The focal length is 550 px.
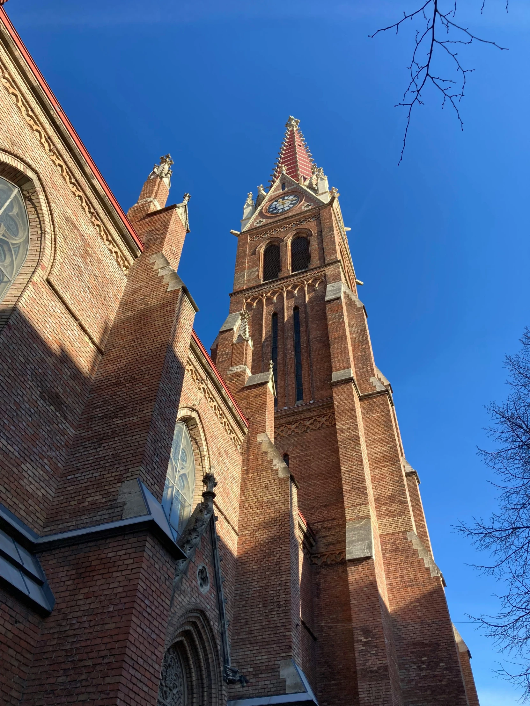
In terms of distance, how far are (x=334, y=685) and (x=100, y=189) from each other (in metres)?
11.4

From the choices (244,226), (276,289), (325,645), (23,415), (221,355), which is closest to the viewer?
(23,415)

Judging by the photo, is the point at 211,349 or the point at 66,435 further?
the point at 211,349

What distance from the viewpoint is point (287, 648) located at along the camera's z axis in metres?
9.41

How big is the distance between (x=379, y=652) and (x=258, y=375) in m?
7.19

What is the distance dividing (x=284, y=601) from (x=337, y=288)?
15.2m

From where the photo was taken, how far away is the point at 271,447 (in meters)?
12.9

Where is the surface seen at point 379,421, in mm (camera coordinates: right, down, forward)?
(3793, 2247, 18141)

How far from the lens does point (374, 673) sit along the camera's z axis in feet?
37.9

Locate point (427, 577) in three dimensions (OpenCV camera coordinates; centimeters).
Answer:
(412, 569, 1395)

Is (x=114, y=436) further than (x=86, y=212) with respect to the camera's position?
No

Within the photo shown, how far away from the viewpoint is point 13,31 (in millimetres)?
7578

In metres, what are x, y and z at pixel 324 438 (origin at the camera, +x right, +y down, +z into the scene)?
(1.92, 2.74, 17.66)

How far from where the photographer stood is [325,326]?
871 inches

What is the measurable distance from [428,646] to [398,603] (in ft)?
4.19

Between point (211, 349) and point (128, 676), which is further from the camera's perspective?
point (211, 349)

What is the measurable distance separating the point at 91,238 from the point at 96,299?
110 cm

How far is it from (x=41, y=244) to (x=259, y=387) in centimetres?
779

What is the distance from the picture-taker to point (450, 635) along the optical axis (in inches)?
502

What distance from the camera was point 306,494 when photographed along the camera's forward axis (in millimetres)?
16109

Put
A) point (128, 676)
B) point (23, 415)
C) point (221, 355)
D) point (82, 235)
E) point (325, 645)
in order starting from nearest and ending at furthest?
1. point (128, 676)
2. point (23, 415)
3. point (82, 235)
4. point (325, 645)
5. point (221, 355)

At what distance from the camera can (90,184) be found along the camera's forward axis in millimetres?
9086

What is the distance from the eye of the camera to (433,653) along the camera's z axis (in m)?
12.6
